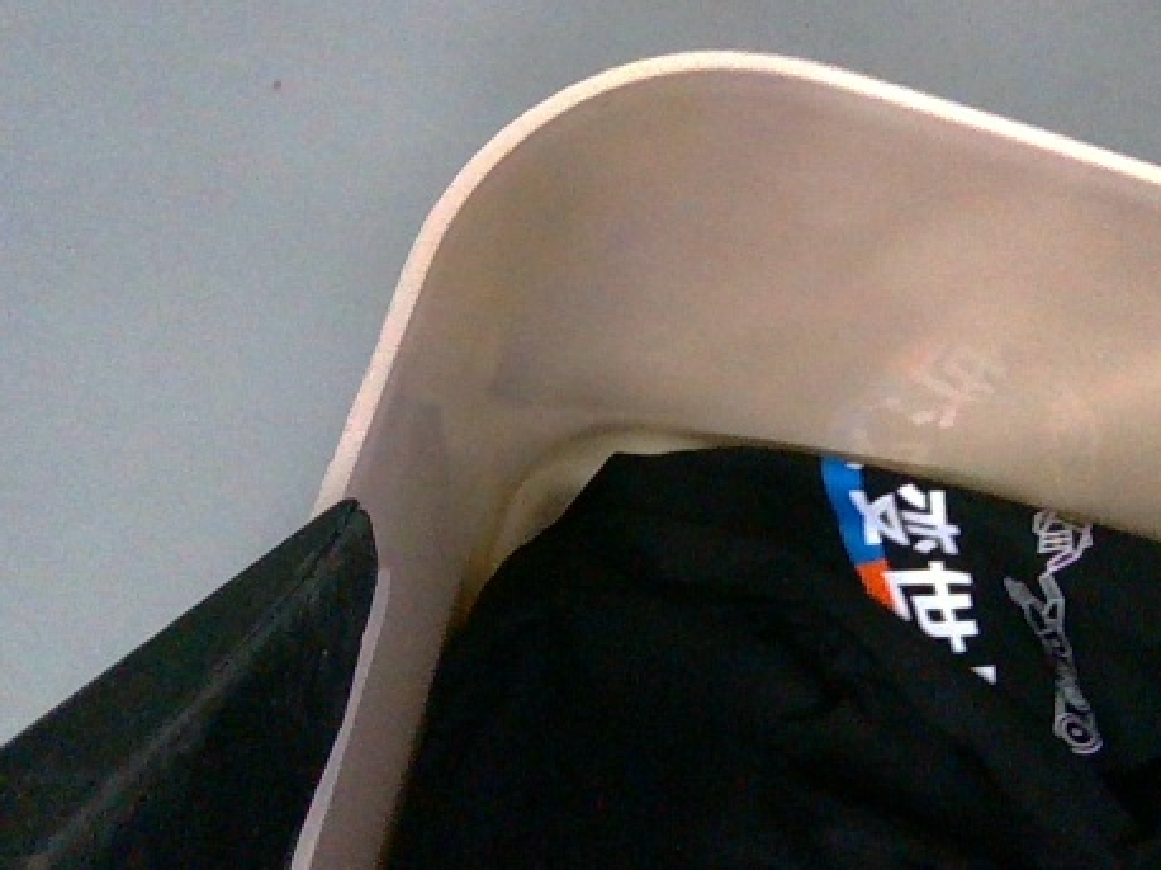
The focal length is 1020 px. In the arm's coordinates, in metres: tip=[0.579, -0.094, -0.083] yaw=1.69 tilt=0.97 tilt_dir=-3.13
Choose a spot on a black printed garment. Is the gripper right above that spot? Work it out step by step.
Black printed garment: pixel (688, 746)
Going straight down, the gripper lands at: (594, 725)
Offset right in the image ~ 0.027 m
Offset up in the image ~ -0.005 m
Image right, in the arm's axes = (cos(yaw), sin(yaw)) = (cos(1.69), sin(1.69)) = (-0.119, 0.993)
Image up, in the arm's axes = (-sin(yaw), cos(yaw)) = (-0.993, -0.119)
Move = offset right * image right + offset up * image up = 0.027 * (-0.119, 0.993) + (-0.005) * (-0.993, -0.119) = (0.002, 0.027) m
New position = tip + move = (0.579, -0.094) + (0.002, 0.027) = (0.581, -0.067) m
Length of the move = sqrt(0.002**2 + 0.027**2) = 0.027 m
Lined up (within 0.02 m)? 0.027 >= 0.02, so no
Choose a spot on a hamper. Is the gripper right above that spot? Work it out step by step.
Hamper: pixel (893, 265)
Going straight down, the gripper lands at: (594, 725)
Offset right in the image ~ 0.043 m
Offset up in the image ~ 0.075 m
Image right, in the arm's axes = (cos(yaw), sin(yaw)) = (cos(1.69), sin(1.69)) = (-0.119, 0.993)
Image up, in the arm's axes = (-sin(yaw), cos(yaw)) = (-0.993, -0.119)
Move = offset right * image right + offset up * image up = 0.043 * (-0.119, 0.993) + 0.075 * (-0.993, -0.119) = (-0.080, 0.034) m
New position = tip + move = (0.579, -0.094) + (-0.080, 0.034) = (0.499, -0.060) m
Length of the move = sqrt((-0.080)**2 + 0.034**2) = 0.087 m
Lined up (within 0.02 m)? 0.087 >= 0.02, so no
